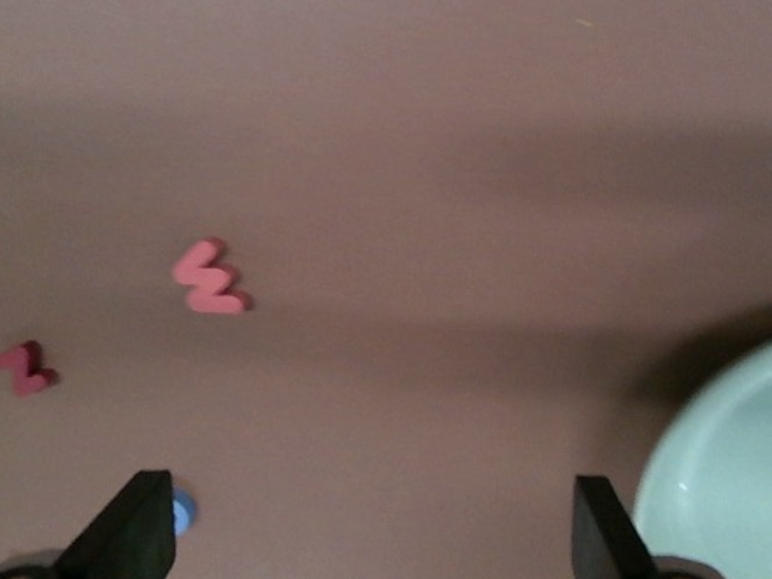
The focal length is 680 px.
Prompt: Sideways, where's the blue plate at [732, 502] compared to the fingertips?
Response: Right 151 mm

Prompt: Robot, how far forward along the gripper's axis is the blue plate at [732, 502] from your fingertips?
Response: Approx. 130 mm

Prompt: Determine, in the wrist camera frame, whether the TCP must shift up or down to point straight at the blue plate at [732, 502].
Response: Down

